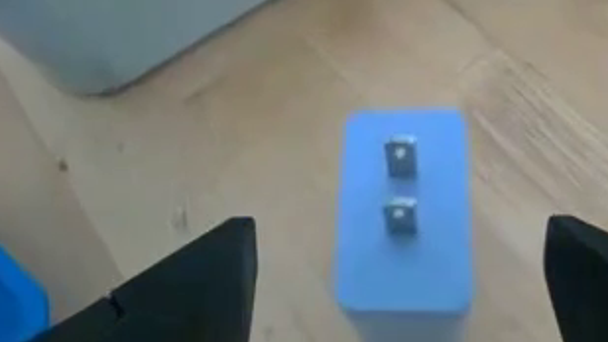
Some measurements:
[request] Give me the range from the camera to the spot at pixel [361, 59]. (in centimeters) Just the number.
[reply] 21.6
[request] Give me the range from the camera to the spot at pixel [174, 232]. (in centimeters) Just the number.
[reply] 20.1
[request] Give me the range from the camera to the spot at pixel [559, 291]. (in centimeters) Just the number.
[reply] 9.8
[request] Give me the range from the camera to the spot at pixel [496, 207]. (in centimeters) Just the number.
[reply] 18.5
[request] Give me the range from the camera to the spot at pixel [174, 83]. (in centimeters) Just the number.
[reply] 22.5
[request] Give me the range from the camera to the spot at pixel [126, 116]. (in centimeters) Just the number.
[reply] 22.3
